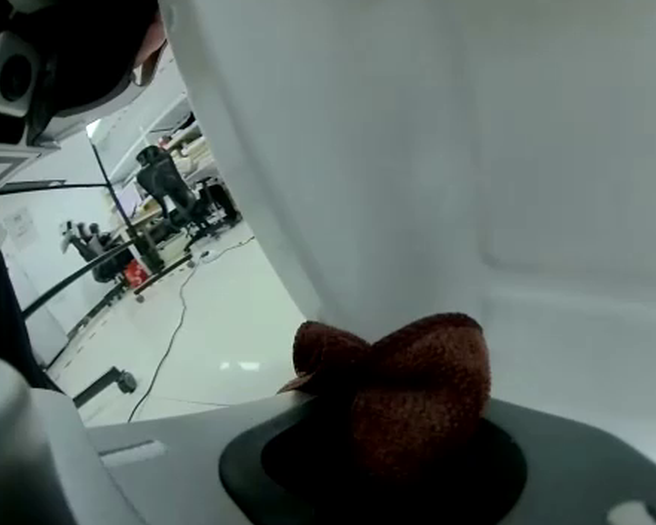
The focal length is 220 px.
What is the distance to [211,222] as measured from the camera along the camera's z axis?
8.991 feet

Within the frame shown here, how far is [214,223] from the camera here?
9.034ft

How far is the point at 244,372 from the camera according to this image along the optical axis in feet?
1.433

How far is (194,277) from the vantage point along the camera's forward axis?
4.362 ft

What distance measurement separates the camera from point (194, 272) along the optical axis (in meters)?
1.422

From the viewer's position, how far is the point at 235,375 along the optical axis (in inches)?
17.29

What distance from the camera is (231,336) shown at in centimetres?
57.9
